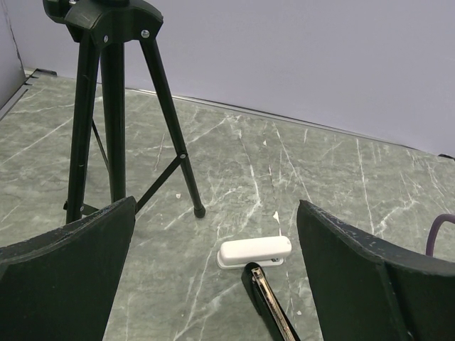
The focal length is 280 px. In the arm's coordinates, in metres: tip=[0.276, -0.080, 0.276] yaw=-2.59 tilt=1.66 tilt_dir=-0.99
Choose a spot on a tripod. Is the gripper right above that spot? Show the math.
Tripod: at (107, 106)
Spot straight below the gripper: (161, 336)
Error right in the picture: about -0.095 m
Error up in the picture: about 0.123 m
Picture right, in the arm's axes = (cos(yaw), sin(yaw)) = (cos(-2.59), sin(-2.59)) = (-0.852, -0.524)
Picture up, in the arm's axes = (-sin(yaw), cos(yaw)) = (0.524, -0.852)
Move = error right * picture right + error up * picture up = -0.095 * (-0.852, -0.524) + 0.123 * (0.524, -0.852) = (0.145, -0.055) m
Target = tip + move = (0.276, -0.080) + (0.145, -0.055) = (0.421, -0.135) m
Length of the move = sqrt(0.145^2 + (-0.055)^2) = 0.155 m
Lined up (within 0.02 m)? 0.155 >= 0.02, so no
